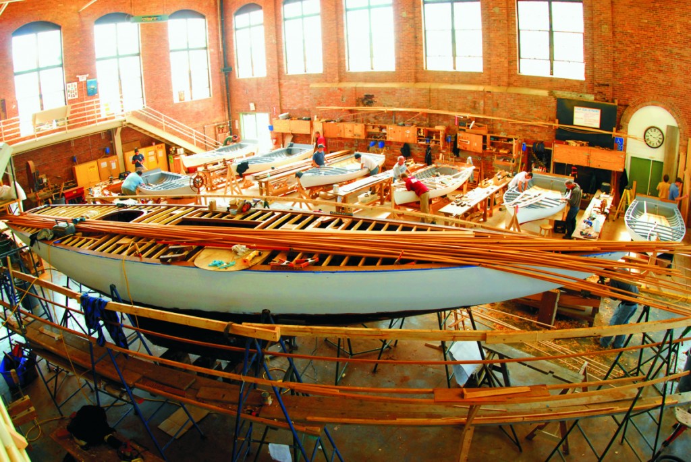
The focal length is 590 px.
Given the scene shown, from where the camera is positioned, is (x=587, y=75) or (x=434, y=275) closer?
(x=434, y=275)

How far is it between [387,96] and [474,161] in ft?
13.7

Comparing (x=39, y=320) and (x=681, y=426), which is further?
(x=39, y=320)

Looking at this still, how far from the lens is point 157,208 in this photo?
435 inches

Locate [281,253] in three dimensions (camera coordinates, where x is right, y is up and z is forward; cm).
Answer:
(-93, -32, 841)

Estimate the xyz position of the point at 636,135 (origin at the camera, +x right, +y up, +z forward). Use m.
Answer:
(7.93, 2.62, 15.98)

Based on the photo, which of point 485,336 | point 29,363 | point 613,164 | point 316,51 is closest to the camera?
point 485,336

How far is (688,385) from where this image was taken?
7.71 m

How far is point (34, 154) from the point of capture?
18562mm

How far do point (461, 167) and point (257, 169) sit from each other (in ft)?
21.1

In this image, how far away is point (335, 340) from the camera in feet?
33.7

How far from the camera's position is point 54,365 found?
978 cm

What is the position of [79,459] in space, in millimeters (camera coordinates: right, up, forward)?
(-3035, -2608, 6676)

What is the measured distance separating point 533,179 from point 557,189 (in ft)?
2.48

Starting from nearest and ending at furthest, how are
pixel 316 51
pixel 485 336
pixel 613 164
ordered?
pixel 485 336, pixel 613 164, pixel 316 51

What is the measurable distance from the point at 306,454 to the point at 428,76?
16.2 m

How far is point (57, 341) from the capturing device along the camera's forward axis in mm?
8297

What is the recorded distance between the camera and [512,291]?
7996 millimetres

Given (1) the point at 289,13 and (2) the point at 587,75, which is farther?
(1) the point at 289,13

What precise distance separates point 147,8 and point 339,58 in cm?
739

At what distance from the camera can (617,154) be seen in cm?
1595

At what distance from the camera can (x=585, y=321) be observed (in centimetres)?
1039

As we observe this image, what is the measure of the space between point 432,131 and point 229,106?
10.00 m
